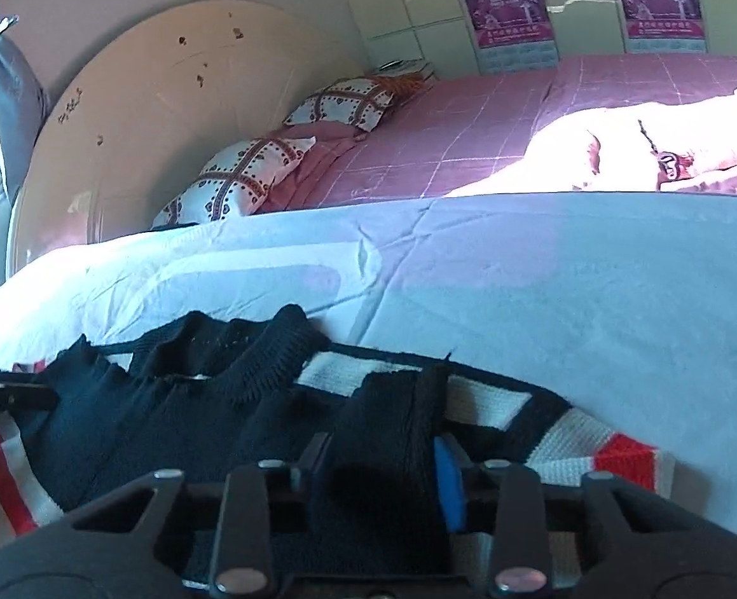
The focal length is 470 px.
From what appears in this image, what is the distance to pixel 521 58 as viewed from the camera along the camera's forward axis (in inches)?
83.72

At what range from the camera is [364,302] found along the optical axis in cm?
26.8

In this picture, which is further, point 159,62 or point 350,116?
point 350,116

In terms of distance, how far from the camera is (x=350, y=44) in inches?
90.24

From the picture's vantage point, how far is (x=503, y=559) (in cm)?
6.0

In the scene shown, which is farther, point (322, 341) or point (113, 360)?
point (113, 360)

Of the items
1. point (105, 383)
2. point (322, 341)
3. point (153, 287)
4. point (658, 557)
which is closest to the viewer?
point (658, 557)

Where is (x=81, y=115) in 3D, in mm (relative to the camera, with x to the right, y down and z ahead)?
(-830, -547, 1112)

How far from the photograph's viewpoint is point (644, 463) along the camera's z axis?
0.427 feet

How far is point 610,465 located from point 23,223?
1340mm

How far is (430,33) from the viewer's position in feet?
7.296

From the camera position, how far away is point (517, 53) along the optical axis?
2119 mm

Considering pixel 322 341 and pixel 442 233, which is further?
pixel 442 233

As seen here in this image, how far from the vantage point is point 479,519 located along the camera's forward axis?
8.7 centimetres

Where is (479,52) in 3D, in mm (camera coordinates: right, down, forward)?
(566, -1309, 2200)

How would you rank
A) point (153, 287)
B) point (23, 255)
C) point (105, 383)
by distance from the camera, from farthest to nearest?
point (23, 255), point (153, 287), point (105, 383)

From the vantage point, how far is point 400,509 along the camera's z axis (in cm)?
12.5

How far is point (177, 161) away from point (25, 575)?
5.164ft

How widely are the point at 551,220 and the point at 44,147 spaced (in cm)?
130.8

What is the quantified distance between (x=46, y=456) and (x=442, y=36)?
2.539 m

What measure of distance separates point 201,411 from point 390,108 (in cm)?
170.9

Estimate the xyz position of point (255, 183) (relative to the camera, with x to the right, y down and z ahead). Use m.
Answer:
(-0.298, -0.309, 1.206)

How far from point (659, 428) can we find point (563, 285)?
3.73 inches
